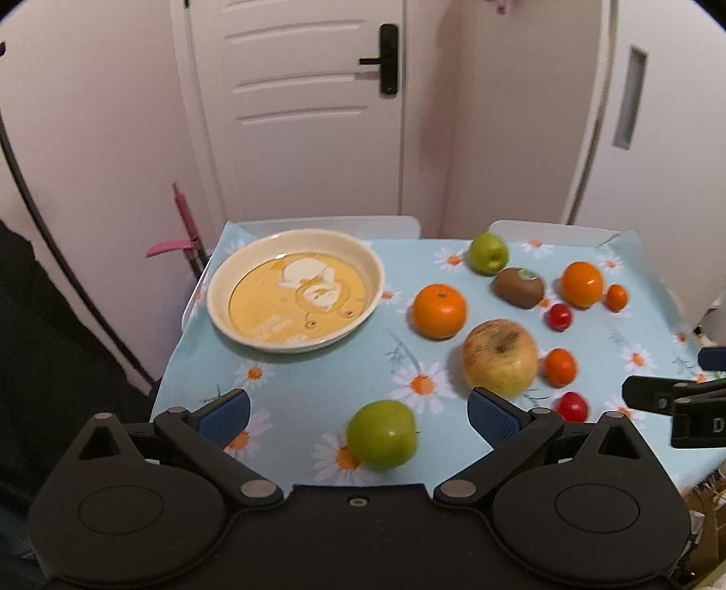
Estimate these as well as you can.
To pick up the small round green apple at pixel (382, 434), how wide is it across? 5.4 centimeters
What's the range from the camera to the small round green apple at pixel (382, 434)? 23.0 centimeters
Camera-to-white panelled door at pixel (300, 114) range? 107.7 centimeters
